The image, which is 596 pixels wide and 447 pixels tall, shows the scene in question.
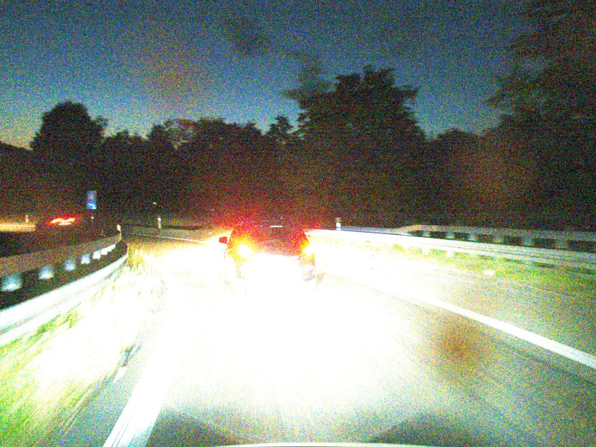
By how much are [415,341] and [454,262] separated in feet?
33.9

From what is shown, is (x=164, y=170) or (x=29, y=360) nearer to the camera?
(x=29, y=360)

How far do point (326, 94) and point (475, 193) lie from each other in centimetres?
3120

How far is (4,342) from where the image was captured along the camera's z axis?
5148 millimetres

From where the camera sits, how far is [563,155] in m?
14.9

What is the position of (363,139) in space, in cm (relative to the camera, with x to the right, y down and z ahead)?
(333, -412, 3067)

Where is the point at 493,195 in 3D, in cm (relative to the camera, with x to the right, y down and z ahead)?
(1760, -242, 5417)

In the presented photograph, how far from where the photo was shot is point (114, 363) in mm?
6415

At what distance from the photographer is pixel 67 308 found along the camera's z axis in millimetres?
7203

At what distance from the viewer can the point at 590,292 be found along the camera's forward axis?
1164 cm

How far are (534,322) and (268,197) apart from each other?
228 ft

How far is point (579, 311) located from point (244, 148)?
36.5 metres

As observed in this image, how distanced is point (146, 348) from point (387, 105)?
2866 cm

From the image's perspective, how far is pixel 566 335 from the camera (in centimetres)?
845

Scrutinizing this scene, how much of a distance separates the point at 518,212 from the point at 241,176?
24.4m

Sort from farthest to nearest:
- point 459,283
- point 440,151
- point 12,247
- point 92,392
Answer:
point 440,151
point 12,247
point 459,283
point 92,392

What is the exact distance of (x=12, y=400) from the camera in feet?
15.6

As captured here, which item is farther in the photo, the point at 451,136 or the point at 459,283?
the point at 451,136

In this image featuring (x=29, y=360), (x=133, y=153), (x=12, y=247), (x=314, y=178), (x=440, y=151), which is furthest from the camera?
(x=440, y=151)

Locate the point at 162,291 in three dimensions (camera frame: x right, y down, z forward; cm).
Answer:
(-323, 155, 1439)

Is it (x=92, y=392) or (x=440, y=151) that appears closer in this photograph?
(x=92, y=392)

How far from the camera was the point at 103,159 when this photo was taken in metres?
64.1

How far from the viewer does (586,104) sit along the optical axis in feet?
48.6
